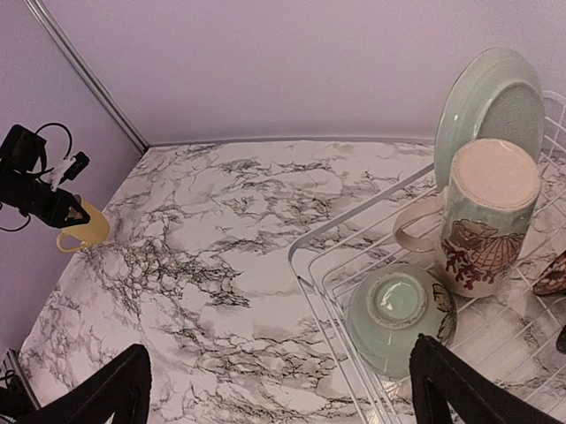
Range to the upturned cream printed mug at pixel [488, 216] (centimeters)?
17.7

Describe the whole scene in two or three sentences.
A white wire rack holding a pale-green bowl, a plate and a printed mug stands on a marbled countertop. At the left, a black robotic arm holds a yellow mug near the edge of the counter. Plain pale walls rise behind the counter.

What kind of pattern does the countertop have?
It has a marble pattern with dark veins on a pale surface.

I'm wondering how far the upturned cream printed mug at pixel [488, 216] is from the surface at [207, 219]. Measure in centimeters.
44.4

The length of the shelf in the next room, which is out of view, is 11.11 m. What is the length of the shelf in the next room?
The shelf in the next room is 11.11 m long.

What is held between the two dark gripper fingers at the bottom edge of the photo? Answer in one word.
Nothing

